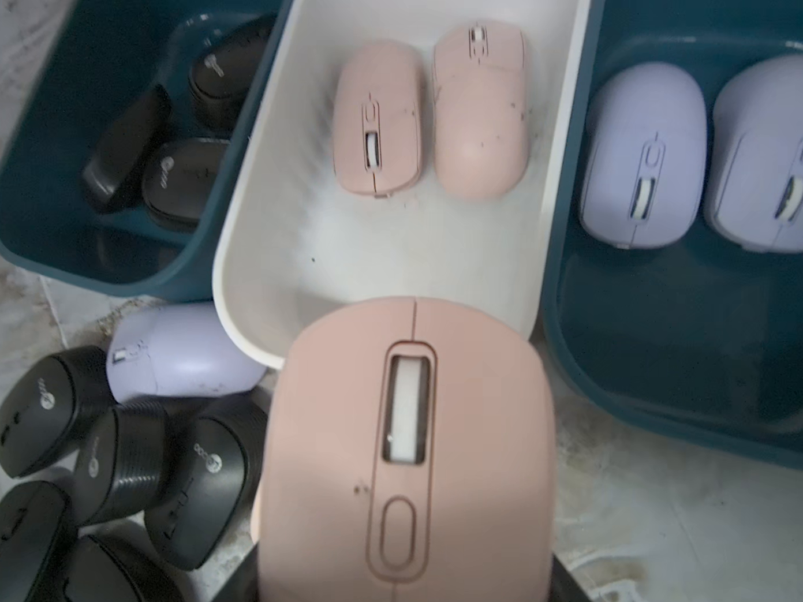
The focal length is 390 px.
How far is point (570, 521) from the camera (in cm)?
20.6
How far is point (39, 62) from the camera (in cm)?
35.4
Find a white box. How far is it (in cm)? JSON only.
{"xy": [318, 247], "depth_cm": 26.3}
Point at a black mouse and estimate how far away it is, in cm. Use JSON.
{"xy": [2, 589], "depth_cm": 22.8}
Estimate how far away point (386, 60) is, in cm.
24.0
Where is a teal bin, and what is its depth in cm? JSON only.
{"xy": [795, 358], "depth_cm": 19.7}
